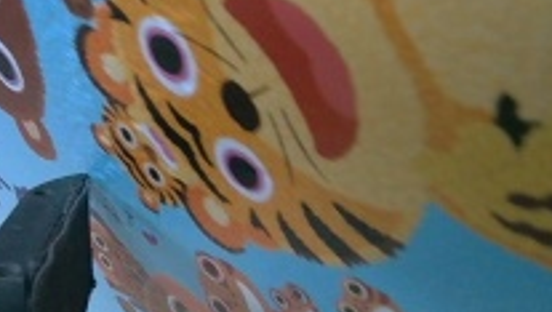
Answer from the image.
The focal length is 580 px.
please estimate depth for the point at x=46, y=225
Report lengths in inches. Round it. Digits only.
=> 3
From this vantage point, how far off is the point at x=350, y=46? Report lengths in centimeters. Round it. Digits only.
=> 5
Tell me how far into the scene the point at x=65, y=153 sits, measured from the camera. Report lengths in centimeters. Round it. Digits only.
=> 9
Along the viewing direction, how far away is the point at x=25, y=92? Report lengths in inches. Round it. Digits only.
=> 4
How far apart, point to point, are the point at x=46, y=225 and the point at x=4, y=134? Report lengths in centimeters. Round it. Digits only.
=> 5
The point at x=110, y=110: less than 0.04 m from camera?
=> nope
